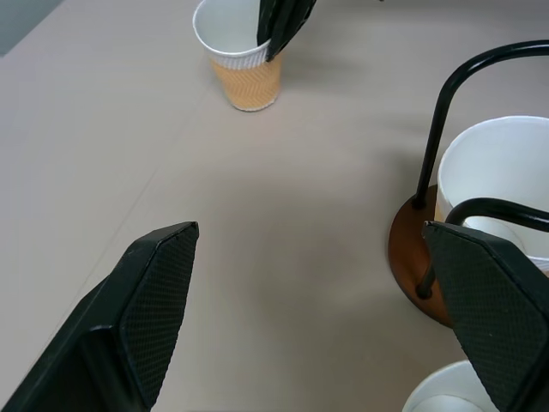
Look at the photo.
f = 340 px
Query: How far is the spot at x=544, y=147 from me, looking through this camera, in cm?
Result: About 16.7 cm.
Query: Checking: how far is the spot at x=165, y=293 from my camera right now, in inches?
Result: The depth is 3.0 in.
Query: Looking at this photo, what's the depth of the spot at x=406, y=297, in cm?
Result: About 22.6 cm from the camera.
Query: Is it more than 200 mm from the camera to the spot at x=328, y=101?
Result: yep
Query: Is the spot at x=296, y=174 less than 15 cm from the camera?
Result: nope
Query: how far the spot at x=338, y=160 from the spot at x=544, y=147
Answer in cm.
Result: The distance is about 14.7 cm.
